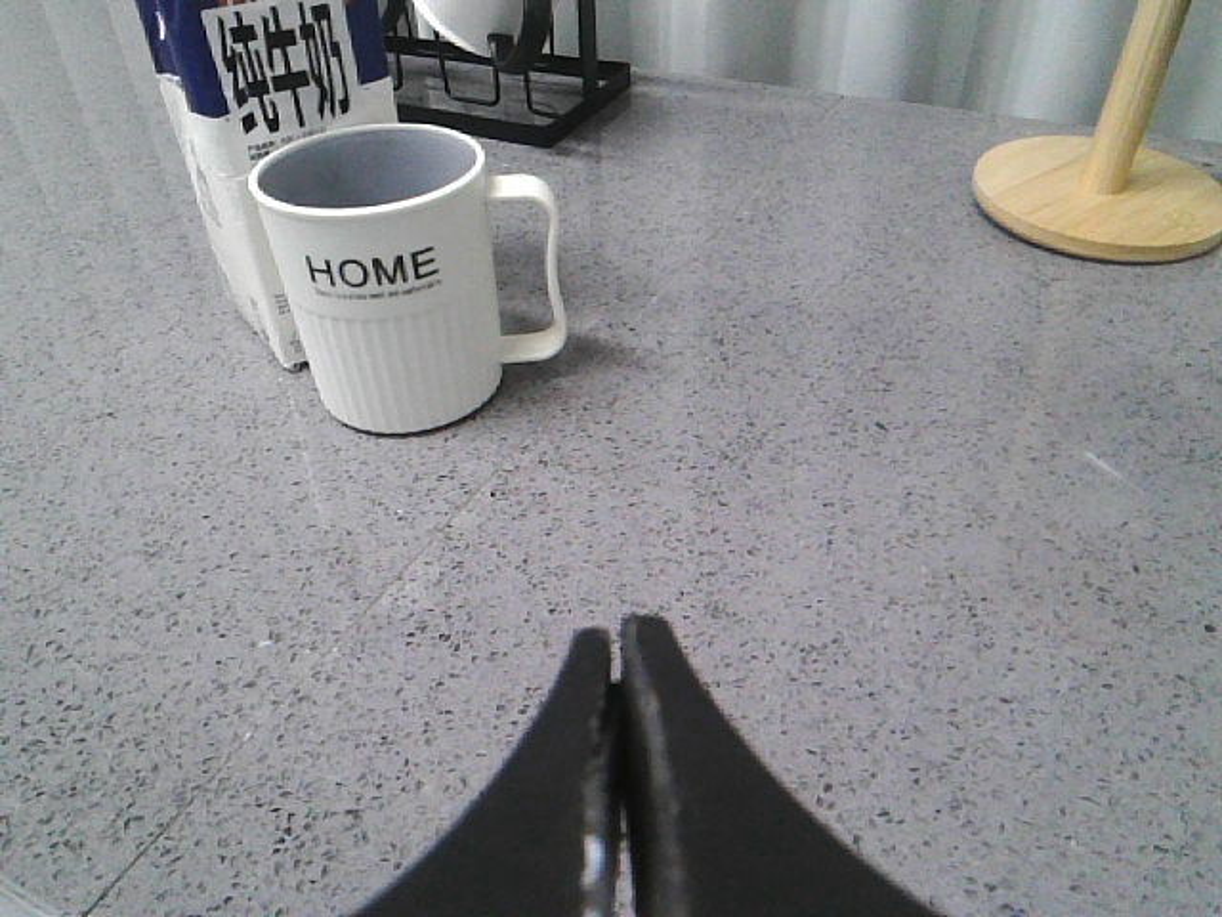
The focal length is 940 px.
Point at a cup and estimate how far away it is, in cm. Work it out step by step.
Position in the image: (409, 335)
Opposite edges: (378, 125), (474, 409)
Apparent size = sqrt((474 - 378)^2 + (409 - 125)^2) = 300 px
Real size: about 11.3 cm
Depth = focal length * real size / apparent size = 940 * 11.3 / 300 = 35.4 cm
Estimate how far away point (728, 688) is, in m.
0.276
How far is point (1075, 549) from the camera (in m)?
0.322
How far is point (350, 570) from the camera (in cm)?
31.3
